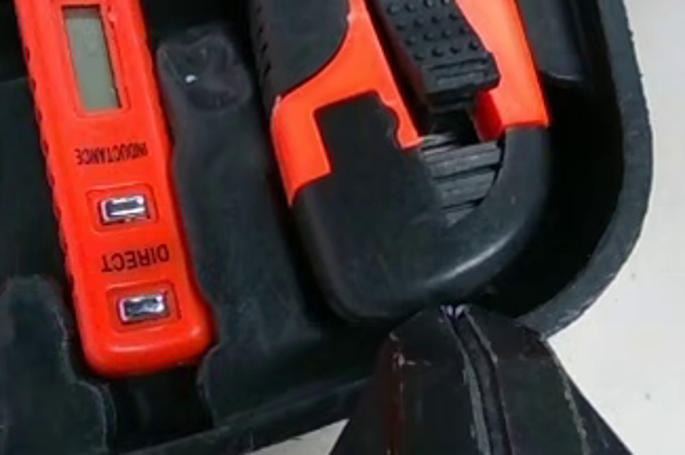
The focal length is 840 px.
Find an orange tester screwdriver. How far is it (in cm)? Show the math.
Position in the image: (142, 312)
Opposite edges: (35, 88), (150, 63)
Apparent size = sqrt((150 - 35)^2 + (88 - 63)^2) = 118 px
Real size: about 1.6 cm
Distance from the camera = focal length * real size / apparent size = 840 * 1.6 / 118 = 11.4 cm
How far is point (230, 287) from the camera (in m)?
0.109
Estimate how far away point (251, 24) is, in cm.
11.6
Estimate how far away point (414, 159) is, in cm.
10.5
